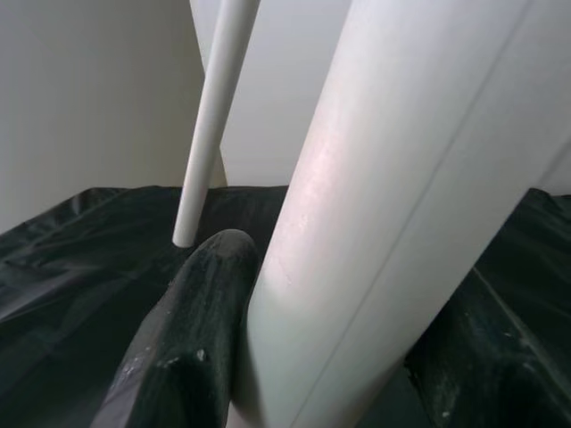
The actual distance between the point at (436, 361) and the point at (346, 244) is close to 3 cm.
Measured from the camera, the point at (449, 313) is 6 cm away.
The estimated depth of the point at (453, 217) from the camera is 5 cm.
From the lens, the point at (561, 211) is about 47 cm away.
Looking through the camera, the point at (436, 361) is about 6 cm away.
